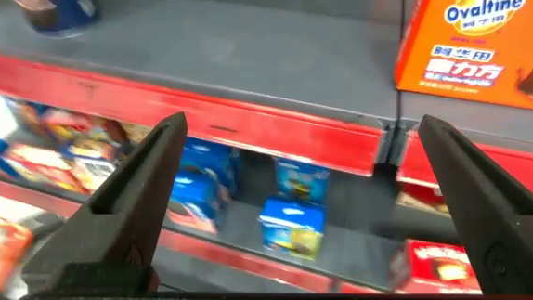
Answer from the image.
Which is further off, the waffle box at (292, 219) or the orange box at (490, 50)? the waffle box
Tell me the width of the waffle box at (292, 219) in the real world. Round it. 4 inches
